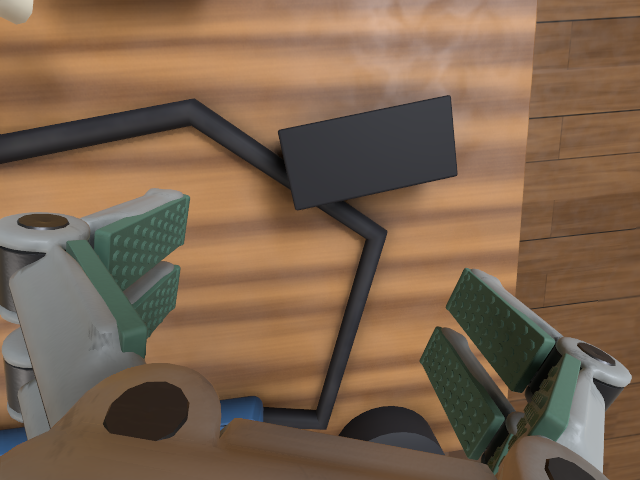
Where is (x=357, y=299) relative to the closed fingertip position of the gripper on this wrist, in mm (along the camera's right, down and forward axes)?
(37, 37, 162)

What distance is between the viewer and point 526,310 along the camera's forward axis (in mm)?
96

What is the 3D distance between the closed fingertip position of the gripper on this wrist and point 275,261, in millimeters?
167

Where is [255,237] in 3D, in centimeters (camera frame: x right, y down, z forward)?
(-6.0, -0.2, 28.2)

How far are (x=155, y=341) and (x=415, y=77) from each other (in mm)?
346

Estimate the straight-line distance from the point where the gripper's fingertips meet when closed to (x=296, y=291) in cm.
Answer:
17.5

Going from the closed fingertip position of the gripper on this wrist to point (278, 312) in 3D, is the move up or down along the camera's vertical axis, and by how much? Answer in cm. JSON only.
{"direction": "down", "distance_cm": 5.3}

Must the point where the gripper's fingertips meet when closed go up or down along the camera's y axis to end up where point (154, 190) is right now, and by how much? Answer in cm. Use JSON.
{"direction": "up", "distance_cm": 3.7}

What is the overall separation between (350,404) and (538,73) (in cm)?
116.7

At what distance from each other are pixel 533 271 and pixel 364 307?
1121 millimetres

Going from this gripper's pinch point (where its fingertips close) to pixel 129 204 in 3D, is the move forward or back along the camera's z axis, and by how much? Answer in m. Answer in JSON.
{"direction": "back", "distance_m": 0.039}

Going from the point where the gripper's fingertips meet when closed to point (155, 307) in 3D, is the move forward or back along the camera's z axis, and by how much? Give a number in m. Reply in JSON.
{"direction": "back", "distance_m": 0.019}

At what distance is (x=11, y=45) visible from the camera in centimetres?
23.1

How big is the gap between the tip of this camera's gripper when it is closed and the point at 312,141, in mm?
129

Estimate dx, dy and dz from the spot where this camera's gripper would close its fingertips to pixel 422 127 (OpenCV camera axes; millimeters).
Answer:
(77, -103, 96)

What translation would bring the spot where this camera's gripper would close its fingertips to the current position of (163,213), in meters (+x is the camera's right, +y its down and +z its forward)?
(-0.048, -0.028, -0.033)

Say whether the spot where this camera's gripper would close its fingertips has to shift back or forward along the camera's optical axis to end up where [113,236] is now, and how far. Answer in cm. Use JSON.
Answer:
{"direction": "back", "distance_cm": 5.6}

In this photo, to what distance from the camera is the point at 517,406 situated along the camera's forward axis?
1.28 m

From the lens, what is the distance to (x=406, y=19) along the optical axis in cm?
25.1

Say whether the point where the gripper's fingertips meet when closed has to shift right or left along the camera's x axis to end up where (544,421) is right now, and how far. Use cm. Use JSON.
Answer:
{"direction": "right", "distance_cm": 4.2}
